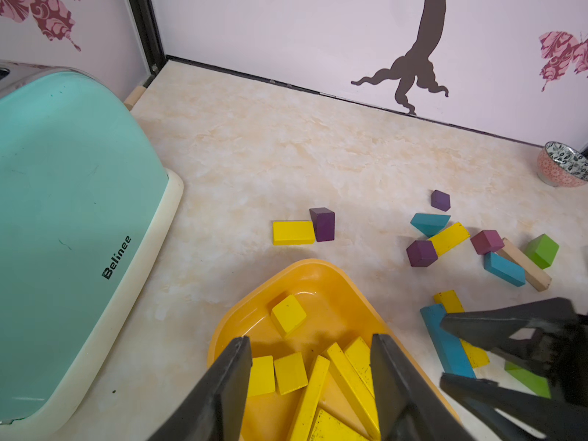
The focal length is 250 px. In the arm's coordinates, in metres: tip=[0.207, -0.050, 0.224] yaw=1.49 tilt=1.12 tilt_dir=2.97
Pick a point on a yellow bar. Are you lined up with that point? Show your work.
Yellow bar: pixel (448, 237)
Spot straight below the gripper: (274, 384)
Gap right in the image ≈ 0.275 m
Gap up in the image ≈ 0.196 m
Image right, in the arm's axes = (cos(yaw), sin(yaw)) = (cos(1.49), sin(1.49)) = (0.081, 0.997)
Image up, in the arm's axes = (-sin(yaw), cos(yaw)) = (-0.997, 0.081)
Move = gap right * image right + gap up * image up = 0.275 * (0.081, 0.997) + 0.196 * (-0.997, 0.081) = (-0.173, 0.290) m
Target = tip + move = (0.207, -0.050) + (-0.173, 0.290) = (0.034, 0.240) m
Length of the move = sqrt((-0.173)^2 + 0.290^2) = 0.338 m
Lined up (within 0.02 m)? 0.338 >= 0.02, so no
